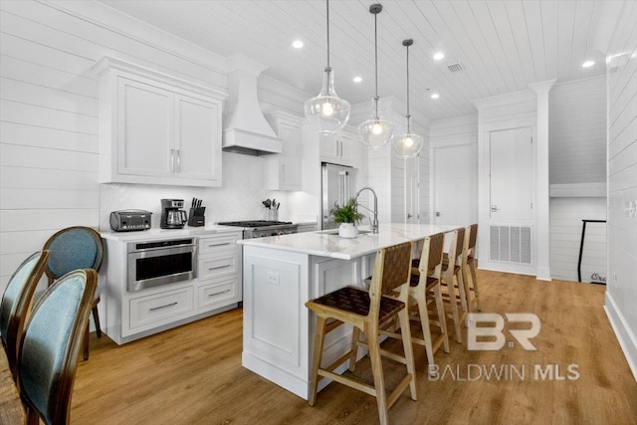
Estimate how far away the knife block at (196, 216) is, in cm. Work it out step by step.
Edge pixels: (196, 207), (196, 227)
True span ≈ 22.4 cm
Apparent span = 227 − 207 = 20 px
Focal length ≈ 320 px
Distance from the camera = focal length × true span ÷ apparent span = 320 × 22.4 ÷ 20 = 358.4 cm
